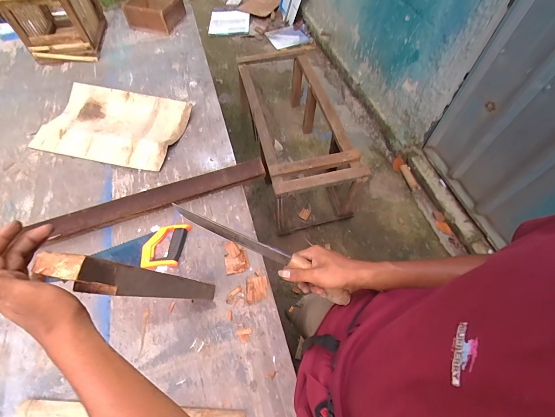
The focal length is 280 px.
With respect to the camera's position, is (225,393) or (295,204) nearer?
(225,393)

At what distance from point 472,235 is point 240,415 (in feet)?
5.052

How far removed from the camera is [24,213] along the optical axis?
0.847m

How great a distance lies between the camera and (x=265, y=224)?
167.1 centimetres

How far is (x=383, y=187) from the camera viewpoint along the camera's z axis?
178.3cm

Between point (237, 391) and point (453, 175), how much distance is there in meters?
1.634

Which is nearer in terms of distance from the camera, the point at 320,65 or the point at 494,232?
the point at 494,232

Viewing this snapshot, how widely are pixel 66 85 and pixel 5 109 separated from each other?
9.20 inches

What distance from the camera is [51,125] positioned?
1.020 metres

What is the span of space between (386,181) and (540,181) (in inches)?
29.84

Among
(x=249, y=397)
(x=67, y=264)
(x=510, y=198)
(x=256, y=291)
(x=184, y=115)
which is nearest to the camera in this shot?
(x=67, y=264)

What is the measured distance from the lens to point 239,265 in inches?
29.65

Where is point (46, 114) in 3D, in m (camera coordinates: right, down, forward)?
(-0.881, -0.358, 1.058)

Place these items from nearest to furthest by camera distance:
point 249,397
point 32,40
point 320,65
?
point 249,397 → point 32,40 → point 320,65

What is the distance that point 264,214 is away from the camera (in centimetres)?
168.5

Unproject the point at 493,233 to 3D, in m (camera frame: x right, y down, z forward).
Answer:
(1.149, 0.136, 1.475)

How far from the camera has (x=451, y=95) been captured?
1.531m

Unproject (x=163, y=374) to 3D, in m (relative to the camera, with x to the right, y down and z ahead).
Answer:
(-0.262, 0.380, 0.634)

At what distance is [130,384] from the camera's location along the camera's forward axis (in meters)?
0.284

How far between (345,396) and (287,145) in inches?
70.99

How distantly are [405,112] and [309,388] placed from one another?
6.136ft

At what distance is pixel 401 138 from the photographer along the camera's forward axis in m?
1.786

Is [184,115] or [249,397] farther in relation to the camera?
[184,115]
